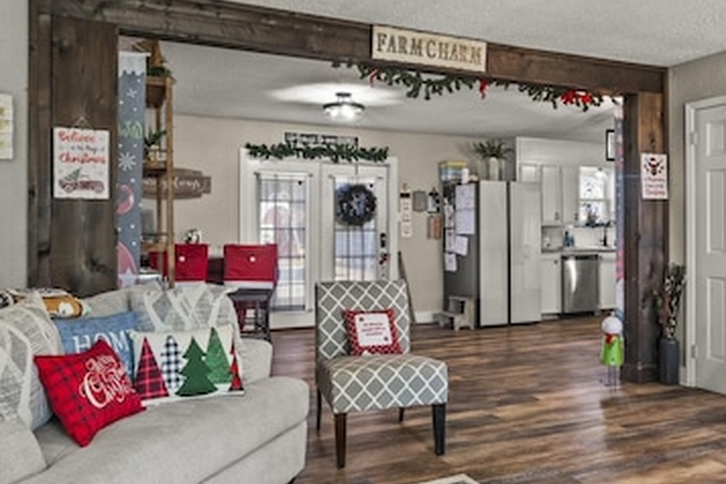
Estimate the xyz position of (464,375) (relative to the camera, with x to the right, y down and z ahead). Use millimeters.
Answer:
(825, 1063, 5271)

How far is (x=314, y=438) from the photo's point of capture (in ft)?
12.2

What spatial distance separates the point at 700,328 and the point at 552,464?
87.1 inches

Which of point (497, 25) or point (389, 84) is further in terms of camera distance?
point (389, 84)

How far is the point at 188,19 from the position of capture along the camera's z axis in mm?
3674

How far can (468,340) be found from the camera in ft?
22.6

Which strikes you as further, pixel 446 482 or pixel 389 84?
pixel 389 84

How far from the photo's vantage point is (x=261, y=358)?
313cm

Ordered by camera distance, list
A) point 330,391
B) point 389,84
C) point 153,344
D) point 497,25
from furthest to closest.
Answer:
point 389,84 → point 497,25 → point 330,391 → point 153,344

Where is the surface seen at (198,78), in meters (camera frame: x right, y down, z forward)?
(-1.35, -1.36, 5.51)

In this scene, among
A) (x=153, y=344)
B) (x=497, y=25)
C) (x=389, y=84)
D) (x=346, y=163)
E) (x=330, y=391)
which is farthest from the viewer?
(x=346, y=163)

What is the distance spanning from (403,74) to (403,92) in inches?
53.0

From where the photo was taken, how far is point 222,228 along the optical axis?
7.43 m

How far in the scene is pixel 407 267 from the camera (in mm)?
8245

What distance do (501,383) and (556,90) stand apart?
227cm

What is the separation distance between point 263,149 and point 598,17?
14.3 ft

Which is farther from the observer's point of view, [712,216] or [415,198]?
[415,198]

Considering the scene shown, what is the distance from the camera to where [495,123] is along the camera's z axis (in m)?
7.36

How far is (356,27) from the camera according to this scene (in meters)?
4.07

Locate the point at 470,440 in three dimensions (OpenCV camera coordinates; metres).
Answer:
(0.60, 1.09, 3.64)

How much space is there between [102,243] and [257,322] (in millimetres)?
2764

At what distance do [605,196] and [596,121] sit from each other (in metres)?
1.90

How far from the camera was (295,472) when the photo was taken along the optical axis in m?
2.98
